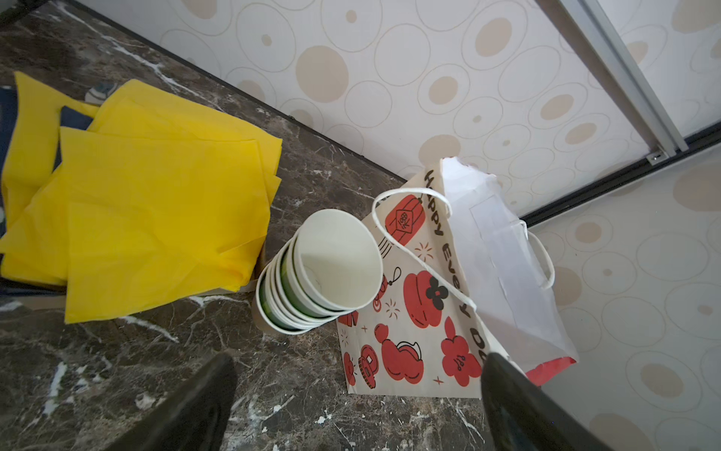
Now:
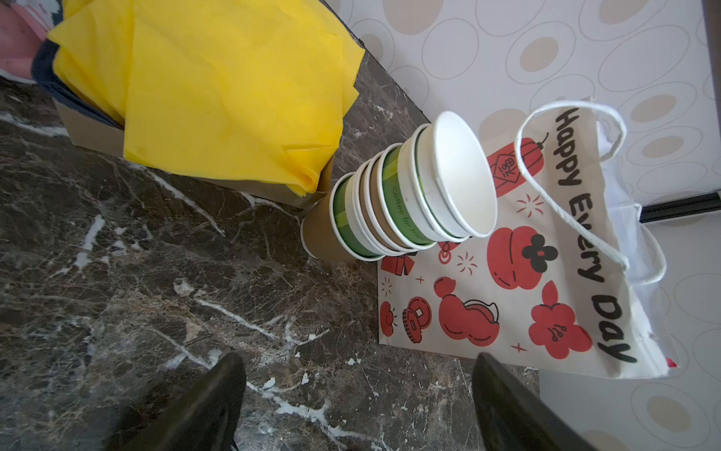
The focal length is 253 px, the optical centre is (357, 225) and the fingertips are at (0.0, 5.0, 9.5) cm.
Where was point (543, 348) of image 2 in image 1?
[453, 378]
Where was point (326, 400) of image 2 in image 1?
out of view
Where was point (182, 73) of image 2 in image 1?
[114, 226]
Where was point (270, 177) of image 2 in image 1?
[204, 286]
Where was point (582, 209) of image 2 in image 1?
[448, 256]
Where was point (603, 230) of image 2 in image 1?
[459, 274]
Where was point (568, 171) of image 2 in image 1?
[436, 223]
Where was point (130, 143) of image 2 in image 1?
[71, 306]
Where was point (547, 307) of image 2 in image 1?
[450, 340]
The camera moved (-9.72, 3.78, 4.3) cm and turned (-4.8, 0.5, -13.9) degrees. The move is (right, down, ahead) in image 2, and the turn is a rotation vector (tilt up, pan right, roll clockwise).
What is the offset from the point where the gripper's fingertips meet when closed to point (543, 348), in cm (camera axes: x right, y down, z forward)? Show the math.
Same point in image 1: (453, 378)
Lens distortion: small
With the camera's turn undone = (453, 378) rotated by (4.8, -0.5, 13.9) degrees = (411, 367)
Parallax in x = 411 - 543 = -132 px
Pixels from centre = 411 - 357 = 54 px
Depth = (focal length * move right - pixels from centre * move ahead) / parallax = (253 * (-9.72) - 54 * 4.3) / (-132) = (-2459.16 - 232.2) / (-132) = -2691.36 / (-132) = 20.4 cm
Right of the camera ~ 15.1 cm
Down from the camera ~ 9.3 cm
From the fingertips = (right, down, depth) - fingertips = (15.1, 9.3, 20.4) - (0.0, 5.0, 9.5) = (15.1, 4.3, 10.9) cm
If I closed now, would that point be between the fingertips? no
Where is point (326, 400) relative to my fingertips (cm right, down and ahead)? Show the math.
Same point in image 1: out of view, so can't triangulate
Depth ~ 28.2 cm
Right of the camera ~ -3.4 cm
Down from the camera ~ 18.3 cm
From the fingertips = (right, down, depth) - fingertips = (-3.4, 18.3, 28.2) - (0.0, 5.0, 9.5) = (-3.4, 13.3, 18.7) cm
If I closed now, would that point be between the fingertips? no
